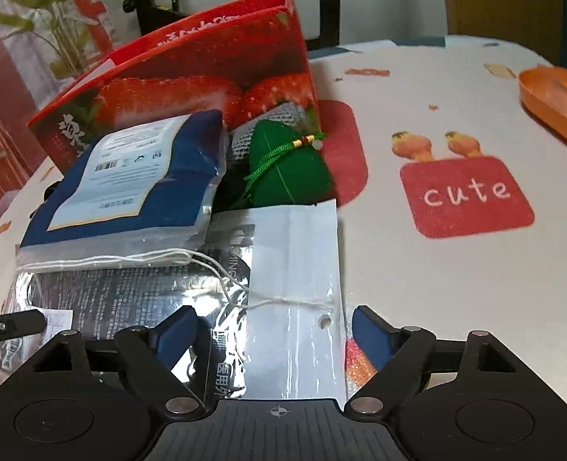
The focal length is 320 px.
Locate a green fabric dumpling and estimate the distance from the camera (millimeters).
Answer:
(290, 172), 200 millimeters

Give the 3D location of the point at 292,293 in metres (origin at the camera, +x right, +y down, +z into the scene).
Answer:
(0.005, 0.034, 0.167)

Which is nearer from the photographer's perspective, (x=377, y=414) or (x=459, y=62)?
(x=377, y=414)

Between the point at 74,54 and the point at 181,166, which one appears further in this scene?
the point at 74,54

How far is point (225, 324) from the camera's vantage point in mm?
162

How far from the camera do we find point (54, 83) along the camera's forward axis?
0.54m

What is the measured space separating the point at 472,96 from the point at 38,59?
32.71 inches

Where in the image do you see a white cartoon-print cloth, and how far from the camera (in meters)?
[479, 282], 0.154 meters

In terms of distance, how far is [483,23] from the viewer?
45.1 cm

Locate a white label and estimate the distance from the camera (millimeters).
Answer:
(130, 181), 195 millimeters

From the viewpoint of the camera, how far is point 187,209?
15.9 centimetres

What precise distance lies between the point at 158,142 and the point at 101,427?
205 mm

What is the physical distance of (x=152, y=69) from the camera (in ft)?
0.73

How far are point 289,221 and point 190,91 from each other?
0.15m

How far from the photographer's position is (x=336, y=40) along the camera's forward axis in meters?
0.82

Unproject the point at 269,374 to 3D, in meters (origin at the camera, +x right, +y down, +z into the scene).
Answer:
(-0.007, 0.071, 0.144)

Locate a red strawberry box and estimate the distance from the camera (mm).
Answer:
(206, 71), 229 mm

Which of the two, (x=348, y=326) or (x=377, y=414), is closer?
(x=377, y=414)

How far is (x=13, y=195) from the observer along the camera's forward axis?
1.503ft

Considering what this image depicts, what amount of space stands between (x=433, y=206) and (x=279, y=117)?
0.13 metres

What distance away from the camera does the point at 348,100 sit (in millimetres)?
321
